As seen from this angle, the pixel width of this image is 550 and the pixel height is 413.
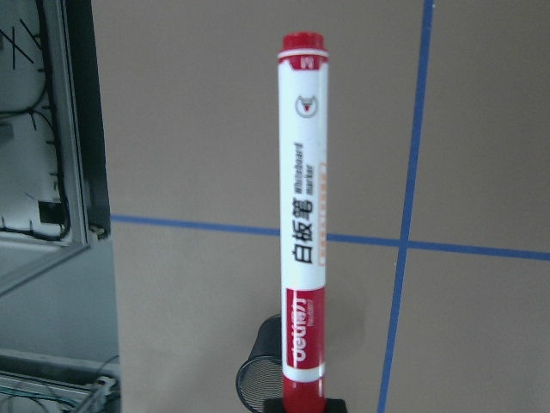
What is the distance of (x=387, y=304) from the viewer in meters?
0.53

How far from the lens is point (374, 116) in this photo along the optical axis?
0.47 metres

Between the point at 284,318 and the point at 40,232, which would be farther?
the point at 40,232

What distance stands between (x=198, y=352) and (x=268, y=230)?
23.4 cm

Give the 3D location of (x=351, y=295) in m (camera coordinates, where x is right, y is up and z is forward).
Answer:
(0.104, -0.118, 0.540)

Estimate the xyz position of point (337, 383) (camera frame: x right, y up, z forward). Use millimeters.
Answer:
(91, -256, 583)

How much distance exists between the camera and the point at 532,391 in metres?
0.53

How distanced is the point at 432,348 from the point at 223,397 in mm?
328

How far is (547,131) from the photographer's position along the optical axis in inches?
17.24

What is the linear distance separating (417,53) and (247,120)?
20.9 cm

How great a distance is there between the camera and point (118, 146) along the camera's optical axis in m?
0.55

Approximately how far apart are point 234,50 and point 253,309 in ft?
1.15

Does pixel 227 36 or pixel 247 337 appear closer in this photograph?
pixel 227 36

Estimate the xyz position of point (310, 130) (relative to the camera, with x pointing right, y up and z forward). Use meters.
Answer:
(0.011, 0.024, 0.121)

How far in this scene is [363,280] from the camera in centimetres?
53.0

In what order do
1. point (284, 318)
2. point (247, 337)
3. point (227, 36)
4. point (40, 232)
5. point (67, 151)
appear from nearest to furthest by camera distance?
1. point (284, 318)
2. point (227, 36)
3. point (247, 337)
4. point (67, 151)
5. point (40, 232)

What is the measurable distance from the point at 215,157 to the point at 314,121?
41.4 cm

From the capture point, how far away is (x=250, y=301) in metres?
0.57

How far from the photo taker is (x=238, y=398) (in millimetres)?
625

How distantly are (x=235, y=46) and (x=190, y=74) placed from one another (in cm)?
6.7

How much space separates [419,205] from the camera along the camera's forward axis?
489 millimetres

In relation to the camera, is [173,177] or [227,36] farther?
[173,177]

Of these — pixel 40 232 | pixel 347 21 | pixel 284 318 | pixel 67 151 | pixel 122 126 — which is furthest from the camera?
pixel 40 232
